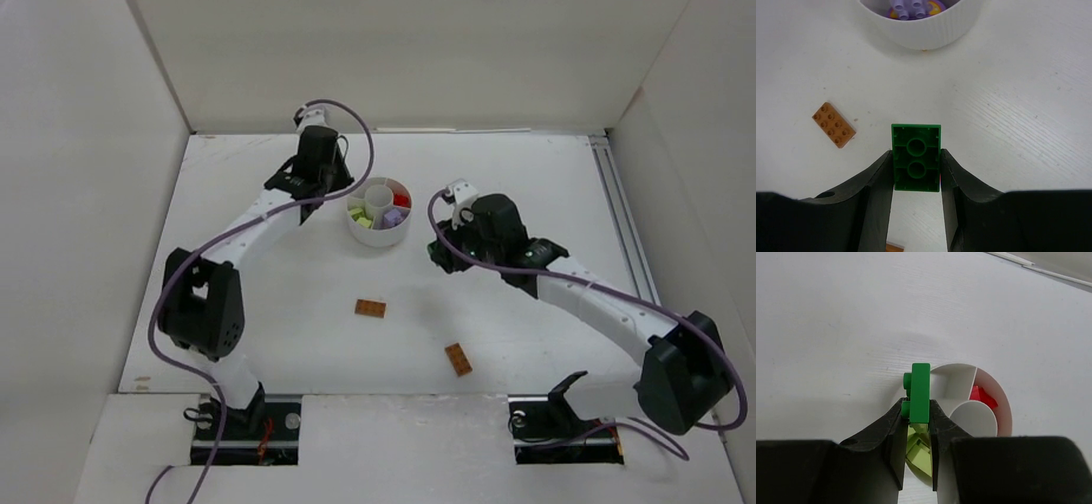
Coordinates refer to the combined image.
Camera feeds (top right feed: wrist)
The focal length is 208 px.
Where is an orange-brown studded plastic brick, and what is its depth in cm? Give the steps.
Pixel: (834, 124)
Opposite edges: (818, 108), (848, 141)
Span in pixels = √((848 - 818)² + (141 - 108)²) = 45 px
True span ≈ 6.6 cm
Depth = focal length · true span / span in pixels = 208 · 6.6 / 45 = 30.5 cm
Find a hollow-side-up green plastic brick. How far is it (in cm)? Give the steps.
Pixel: (916, 152)
Opposite edges: (915, 191), (916, 124)
Span in pixels = √((916 - 915)² + (191 - 124)²) = 67 px
True span ≈ 4.6 cm
Depth = focal length · true span / span in pixels = 208 · 4.6 / 67 = 14.3 cm
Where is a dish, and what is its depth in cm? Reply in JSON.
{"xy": [924, 31], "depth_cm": 20.7}
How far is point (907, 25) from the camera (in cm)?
19.5
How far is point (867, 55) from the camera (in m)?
0.297
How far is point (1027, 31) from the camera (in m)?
0.259
